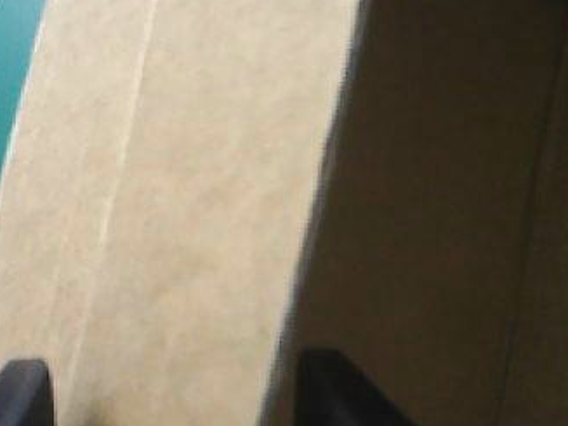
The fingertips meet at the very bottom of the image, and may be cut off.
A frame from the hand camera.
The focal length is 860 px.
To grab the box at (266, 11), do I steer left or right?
right
